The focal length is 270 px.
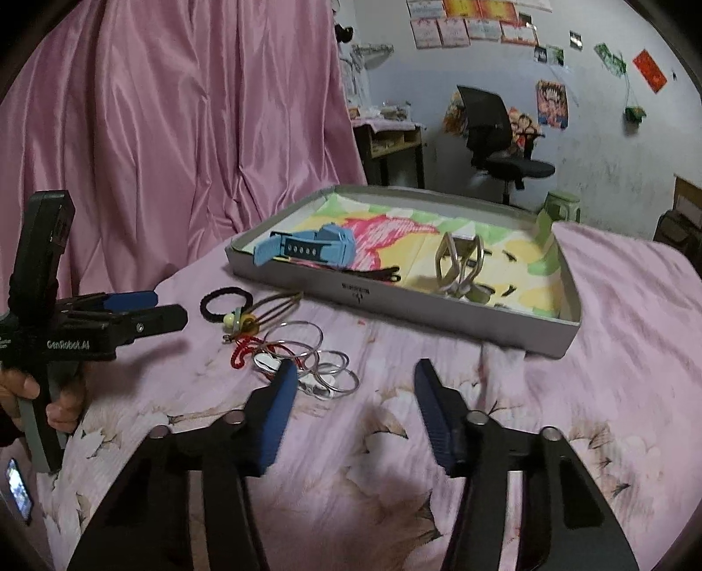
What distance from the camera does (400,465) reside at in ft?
0.39

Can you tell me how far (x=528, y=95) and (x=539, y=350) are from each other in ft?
6.74

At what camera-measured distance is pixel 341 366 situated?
0.564 ft

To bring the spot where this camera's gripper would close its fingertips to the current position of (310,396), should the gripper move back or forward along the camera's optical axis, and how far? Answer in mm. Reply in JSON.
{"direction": "forward", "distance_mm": 22}

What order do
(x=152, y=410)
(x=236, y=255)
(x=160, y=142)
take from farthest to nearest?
(x=160, y=142) > (x=236, y=255) > (x=152, y=410)

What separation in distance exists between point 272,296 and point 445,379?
0.16m

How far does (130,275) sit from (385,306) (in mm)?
472

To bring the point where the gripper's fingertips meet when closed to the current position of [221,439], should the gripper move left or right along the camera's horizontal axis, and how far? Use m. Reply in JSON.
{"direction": "left", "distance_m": 0.040}

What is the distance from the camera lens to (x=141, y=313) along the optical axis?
12.3 cm

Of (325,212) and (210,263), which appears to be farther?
(325,212)

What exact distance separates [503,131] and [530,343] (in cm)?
177.2

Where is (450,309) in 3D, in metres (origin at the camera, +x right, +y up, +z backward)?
(0.068, -0.010, -0.180)

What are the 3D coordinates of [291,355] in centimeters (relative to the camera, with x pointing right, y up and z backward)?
(-4.2, -4.1, -17.9)

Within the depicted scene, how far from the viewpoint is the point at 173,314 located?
152 millimetres

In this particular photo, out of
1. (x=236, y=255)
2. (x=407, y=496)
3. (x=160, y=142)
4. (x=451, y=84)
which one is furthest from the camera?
(x=451, y=84)

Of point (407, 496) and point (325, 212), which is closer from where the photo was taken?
point (407, 496)

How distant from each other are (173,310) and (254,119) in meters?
0.87

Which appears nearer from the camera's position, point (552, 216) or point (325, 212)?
point (325, 212)

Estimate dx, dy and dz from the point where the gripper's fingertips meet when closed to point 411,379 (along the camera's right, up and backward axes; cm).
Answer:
(3.5, -1.6, -3.2)

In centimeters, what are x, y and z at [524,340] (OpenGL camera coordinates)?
(12.4, -3.2, -16.5)

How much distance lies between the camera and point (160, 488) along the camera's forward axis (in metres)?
0.04

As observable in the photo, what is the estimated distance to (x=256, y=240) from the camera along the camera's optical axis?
0.31 m

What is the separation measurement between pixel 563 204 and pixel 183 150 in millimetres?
1983

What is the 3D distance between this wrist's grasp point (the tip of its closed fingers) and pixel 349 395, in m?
0.03

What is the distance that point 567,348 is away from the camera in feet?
0.49

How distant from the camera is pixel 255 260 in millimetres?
200

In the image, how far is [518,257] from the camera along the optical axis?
0.27m
